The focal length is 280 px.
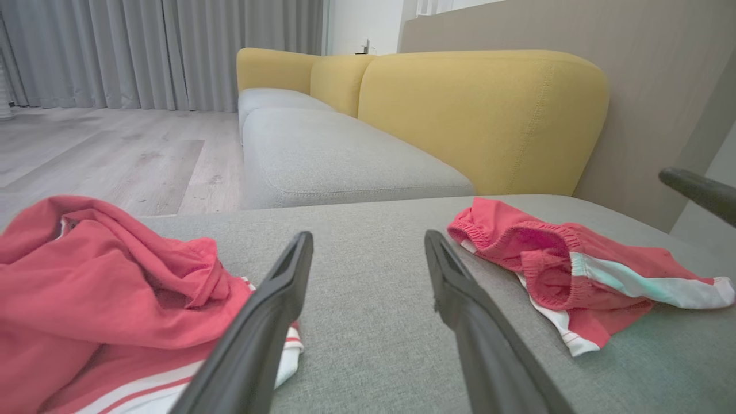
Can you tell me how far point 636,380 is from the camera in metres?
0.204

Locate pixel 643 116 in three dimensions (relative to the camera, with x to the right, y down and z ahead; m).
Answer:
(0.714, -0.271, 0.696)

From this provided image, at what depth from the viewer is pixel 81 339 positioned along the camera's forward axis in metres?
0.141

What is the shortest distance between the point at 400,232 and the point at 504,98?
584mm

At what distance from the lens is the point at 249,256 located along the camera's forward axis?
278 mm

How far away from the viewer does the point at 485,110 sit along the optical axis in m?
0.774

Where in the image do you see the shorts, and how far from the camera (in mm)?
(552, 258), 243 mm

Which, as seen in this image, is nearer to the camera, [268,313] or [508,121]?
[268,313]

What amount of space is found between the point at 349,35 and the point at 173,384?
2855 mm

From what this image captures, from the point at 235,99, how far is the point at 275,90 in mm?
1321

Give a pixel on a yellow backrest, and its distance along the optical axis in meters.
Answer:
(483,114), 0.778 meters

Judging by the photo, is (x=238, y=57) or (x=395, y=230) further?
(x=238, y=57)

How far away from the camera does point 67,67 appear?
96.17 inches

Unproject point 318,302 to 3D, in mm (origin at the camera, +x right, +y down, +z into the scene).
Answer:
(-42, 68, 232)

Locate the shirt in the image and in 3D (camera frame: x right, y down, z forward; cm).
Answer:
[103, 271], at (-16.1, 3.1, 16.3)

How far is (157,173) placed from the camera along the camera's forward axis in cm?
139.6

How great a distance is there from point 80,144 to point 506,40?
2.417 meters

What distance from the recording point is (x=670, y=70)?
0.636m

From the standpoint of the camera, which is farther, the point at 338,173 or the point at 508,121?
the point at 508,121

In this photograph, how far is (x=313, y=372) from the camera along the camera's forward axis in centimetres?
18.0
